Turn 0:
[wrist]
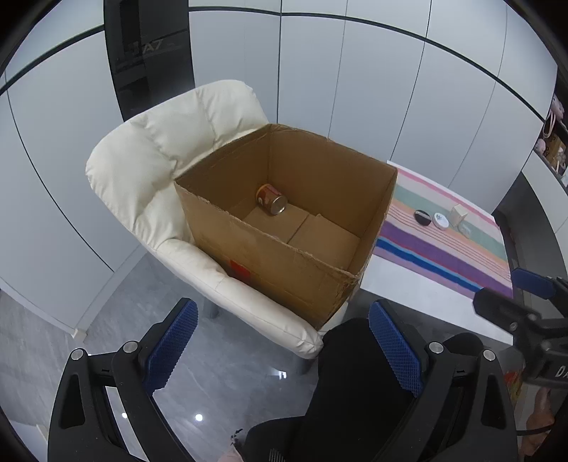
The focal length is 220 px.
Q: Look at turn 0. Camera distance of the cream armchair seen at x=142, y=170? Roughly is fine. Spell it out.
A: Thirty-four centimetres
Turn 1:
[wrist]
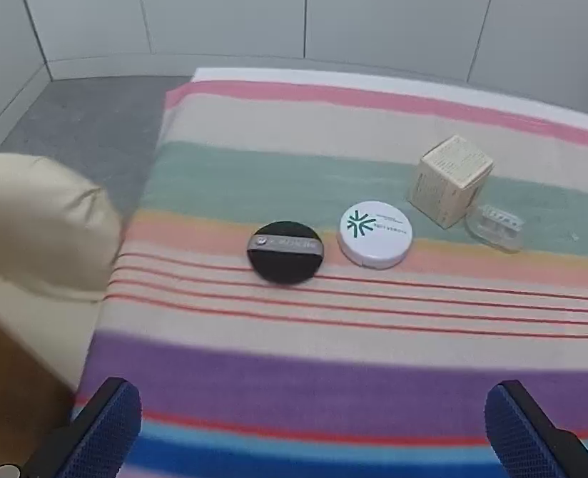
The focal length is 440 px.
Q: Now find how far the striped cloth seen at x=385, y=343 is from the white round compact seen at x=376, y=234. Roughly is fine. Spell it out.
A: Eight centimetres
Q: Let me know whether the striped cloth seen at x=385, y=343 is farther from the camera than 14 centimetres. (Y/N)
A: Y
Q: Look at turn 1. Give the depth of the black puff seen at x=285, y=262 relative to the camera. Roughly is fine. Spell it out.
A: Thirty-two centimetres
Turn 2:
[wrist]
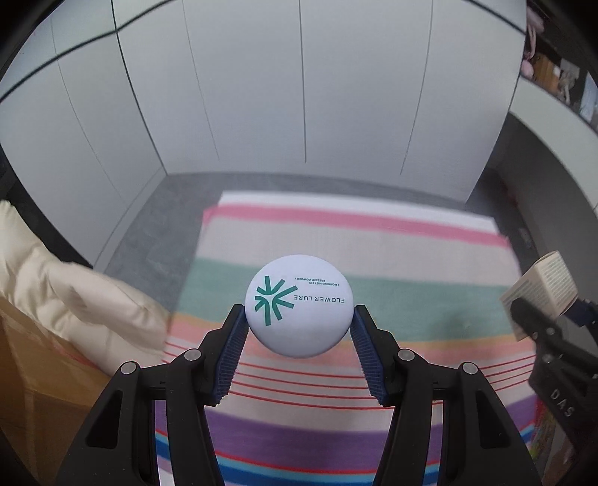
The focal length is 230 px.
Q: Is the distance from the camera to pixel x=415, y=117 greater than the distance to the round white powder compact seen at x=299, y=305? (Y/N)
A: Y
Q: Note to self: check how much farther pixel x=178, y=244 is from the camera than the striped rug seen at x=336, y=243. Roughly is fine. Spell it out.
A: Sixty centimetres
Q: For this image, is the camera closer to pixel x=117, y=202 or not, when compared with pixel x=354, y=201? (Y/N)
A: N
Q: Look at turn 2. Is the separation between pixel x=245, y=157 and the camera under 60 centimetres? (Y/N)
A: N
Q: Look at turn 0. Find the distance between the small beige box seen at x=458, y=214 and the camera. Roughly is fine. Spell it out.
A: Forty-nine centimetres
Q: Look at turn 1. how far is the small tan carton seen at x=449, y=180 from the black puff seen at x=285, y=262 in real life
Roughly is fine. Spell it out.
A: Fourteen centimetres
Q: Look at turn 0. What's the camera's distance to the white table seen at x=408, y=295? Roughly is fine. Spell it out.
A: Forty centimetres
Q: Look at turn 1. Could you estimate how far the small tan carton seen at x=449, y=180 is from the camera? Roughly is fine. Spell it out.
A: Thirty-two centimetres
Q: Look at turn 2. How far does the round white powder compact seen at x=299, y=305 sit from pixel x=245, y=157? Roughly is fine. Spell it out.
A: One hundred fourteen centimetres
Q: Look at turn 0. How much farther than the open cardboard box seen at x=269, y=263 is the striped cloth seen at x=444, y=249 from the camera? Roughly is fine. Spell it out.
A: Eighteen centimetres
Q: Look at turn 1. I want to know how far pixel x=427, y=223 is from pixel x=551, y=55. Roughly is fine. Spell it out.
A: One hundred one centimetres
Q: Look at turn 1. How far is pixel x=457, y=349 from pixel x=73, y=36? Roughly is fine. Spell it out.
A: One hundred forty-one centimetres
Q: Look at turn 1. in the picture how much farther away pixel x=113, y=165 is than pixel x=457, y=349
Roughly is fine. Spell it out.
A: Seventy-six centimetres
